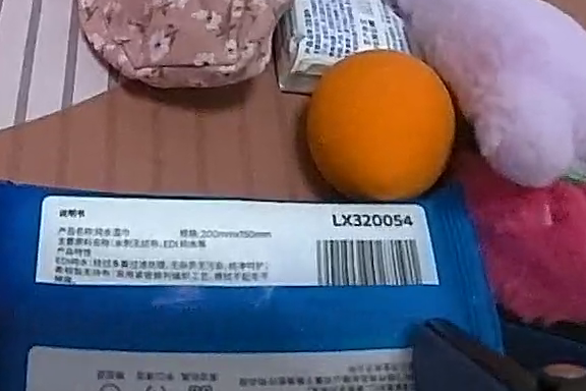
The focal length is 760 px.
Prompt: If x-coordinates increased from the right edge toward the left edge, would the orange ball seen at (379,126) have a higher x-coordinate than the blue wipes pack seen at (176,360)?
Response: no

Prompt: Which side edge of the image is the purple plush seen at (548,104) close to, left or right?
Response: right

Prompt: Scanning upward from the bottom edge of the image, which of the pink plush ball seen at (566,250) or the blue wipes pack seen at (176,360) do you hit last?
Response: the pink plush ball

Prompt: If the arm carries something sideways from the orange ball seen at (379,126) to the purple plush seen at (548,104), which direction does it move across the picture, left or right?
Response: right

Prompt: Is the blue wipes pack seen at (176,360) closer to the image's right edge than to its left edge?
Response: no

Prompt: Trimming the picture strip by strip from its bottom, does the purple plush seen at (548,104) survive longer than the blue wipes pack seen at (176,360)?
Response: yes

